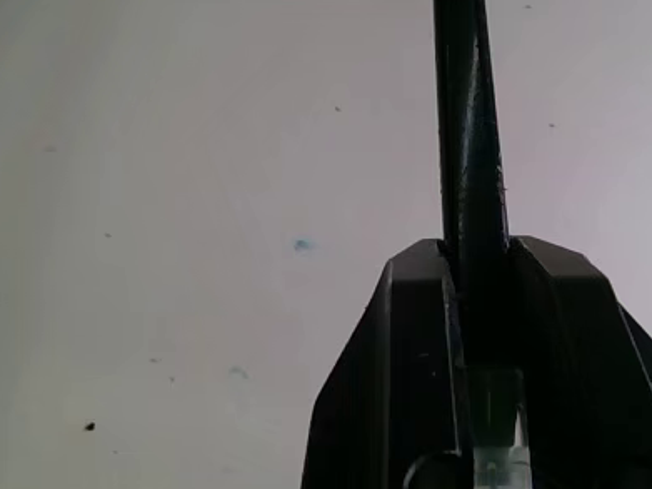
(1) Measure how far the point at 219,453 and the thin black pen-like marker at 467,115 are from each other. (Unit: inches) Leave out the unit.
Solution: 3.7
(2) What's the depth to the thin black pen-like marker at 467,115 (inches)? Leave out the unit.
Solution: 3.8
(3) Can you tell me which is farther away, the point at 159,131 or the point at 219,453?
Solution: point at 159,131
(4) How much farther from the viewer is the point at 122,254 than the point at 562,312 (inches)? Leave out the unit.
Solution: 3.4
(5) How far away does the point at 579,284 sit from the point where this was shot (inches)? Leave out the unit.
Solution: 2.9
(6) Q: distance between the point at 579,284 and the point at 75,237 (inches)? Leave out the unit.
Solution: 4.6
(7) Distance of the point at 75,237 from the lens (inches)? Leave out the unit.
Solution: 6.0
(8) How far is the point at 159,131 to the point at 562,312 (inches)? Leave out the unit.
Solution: 5.1
